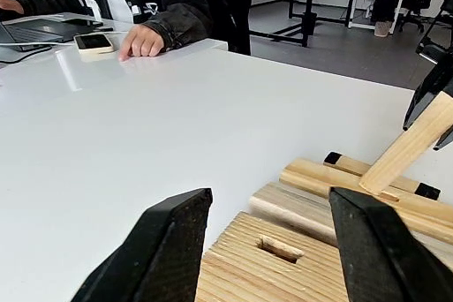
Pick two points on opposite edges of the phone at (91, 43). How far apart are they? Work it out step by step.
Real span ≈ 8.9 cm
Endpoints: (76, 43), (111, 43)
Apparent span = 111 − 76 = 35 px
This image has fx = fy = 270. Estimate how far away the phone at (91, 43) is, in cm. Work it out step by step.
Distance from the camera = focal length × real span ÷ apparent span = 270 × 8.9 ÷ 35 = 68.7 cm
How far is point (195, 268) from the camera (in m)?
0.083
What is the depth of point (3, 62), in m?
0.608
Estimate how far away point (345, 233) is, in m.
0.084
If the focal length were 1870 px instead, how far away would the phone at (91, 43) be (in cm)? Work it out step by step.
Distance from the camera = focal length × real span ÷ apparent span = 1870 × 8.9 ÷ 35 = 475.5 cm
